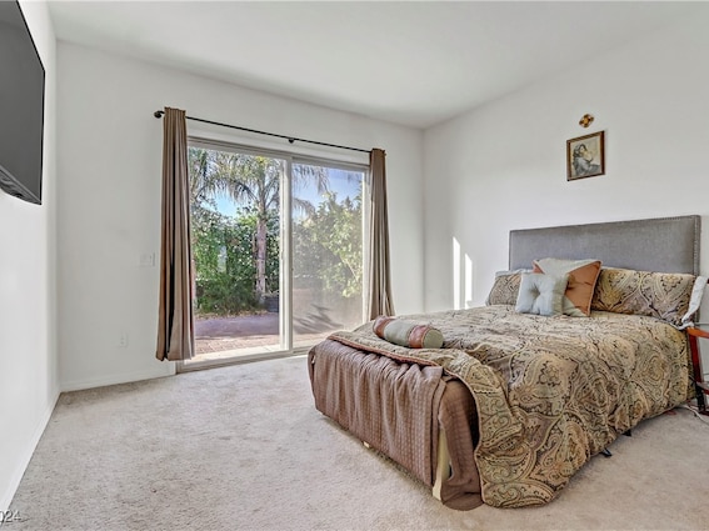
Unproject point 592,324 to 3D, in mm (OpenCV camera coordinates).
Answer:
(1451, 359, 2411)

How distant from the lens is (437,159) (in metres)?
4.90

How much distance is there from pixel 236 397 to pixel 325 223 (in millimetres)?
2162

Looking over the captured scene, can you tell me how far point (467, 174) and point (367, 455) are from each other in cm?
346

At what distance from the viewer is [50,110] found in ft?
9.02

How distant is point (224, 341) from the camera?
3.77 metres

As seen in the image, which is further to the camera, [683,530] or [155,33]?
[155,33]

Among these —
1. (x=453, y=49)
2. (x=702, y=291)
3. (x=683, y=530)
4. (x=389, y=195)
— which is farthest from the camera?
(x=389, y=195)

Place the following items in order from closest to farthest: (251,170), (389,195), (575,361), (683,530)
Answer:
(683,530)
(575,361)
(251,170)
(389,195)

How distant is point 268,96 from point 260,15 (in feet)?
4.09

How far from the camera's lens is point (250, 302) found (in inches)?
152

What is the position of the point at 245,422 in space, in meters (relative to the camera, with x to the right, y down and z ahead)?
(-0.67, 0.97, 2.40)

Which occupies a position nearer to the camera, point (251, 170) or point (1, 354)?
point (1, 354)

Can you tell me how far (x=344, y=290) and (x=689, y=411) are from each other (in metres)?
3.06

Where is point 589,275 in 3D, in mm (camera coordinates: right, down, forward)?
(1732, 73, 2909)

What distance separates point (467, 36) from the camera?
9.67 feet

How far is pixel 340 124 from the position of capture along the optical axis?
440 centimetres

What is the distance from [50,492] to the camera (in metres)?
1.67

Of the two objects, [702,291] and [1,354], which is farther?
[702,291]

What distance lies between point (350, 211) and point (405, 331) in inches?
106

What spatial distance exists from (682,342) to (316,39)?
10.6ft

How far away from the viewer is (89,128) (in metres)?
3.11

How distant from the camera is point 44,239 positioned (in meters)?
2.54
